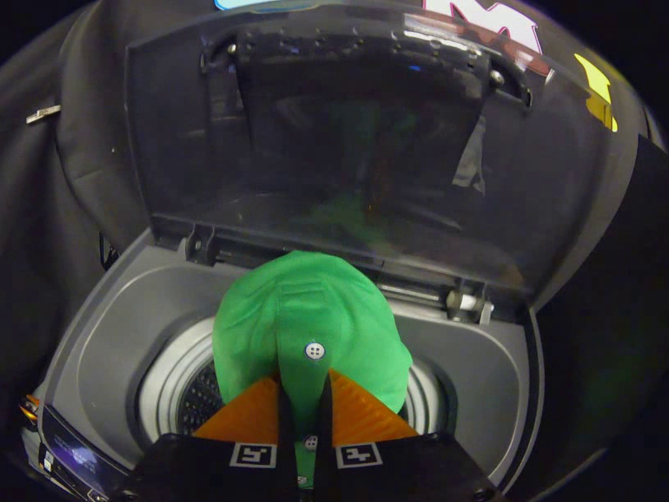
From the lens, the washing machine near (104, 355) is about 14.3 centimeters away.
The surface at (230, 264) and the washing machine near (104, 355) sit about 14.8 centimeters from each other.
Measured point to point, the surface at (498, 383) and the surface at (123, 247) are 95.9 centimeters apart.
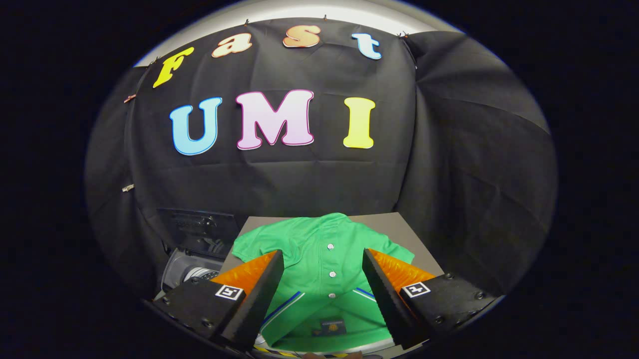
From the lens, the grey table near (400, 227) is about 32.8 centimeters away.
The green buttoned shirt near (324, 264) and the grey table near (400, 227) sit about 20.8 centimeters from each other.
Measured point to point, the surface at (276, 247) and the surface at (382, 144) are 76.6 centimeters apart.
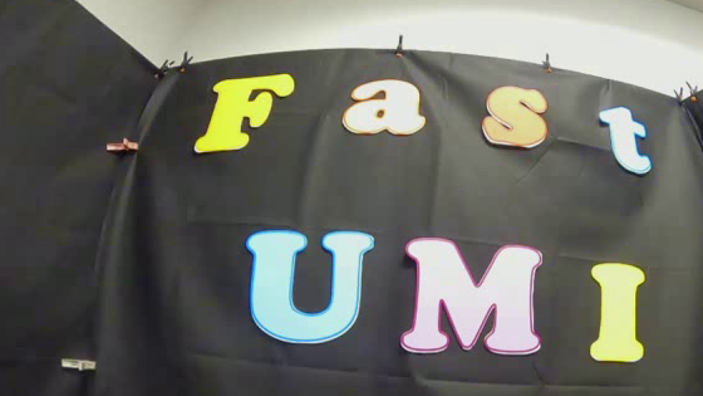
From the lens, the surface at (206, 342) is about 93.0 centimeters away.
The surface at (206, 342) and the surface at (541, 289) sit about 85.7 centimeters from each other.
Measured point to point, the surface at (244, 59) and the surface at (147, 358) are 107.5 centimeters apart.
